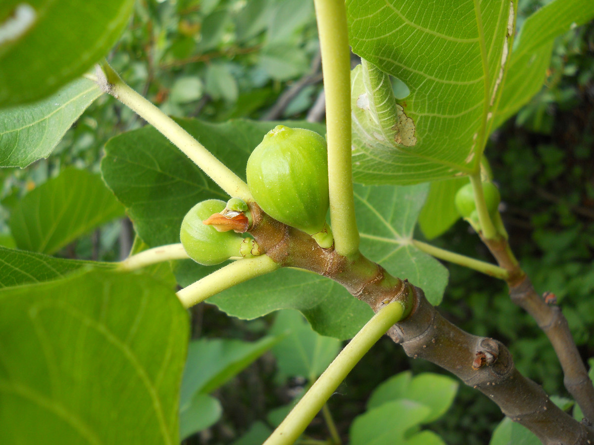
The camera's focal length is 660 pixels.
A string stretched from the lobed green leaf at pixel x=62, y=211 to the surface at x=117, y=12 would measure 241 mm.
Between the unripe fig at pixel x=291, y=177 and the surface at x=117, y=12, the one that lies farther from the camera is the unripe fig at pixel x=291, y=177.
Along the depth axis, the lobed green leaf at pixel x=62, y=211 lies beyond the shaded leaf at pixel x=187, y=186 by 102 mm.
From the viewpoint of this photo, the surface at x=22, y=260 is 201 mm away.
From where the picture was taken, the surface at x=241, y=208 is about 174 mm away.
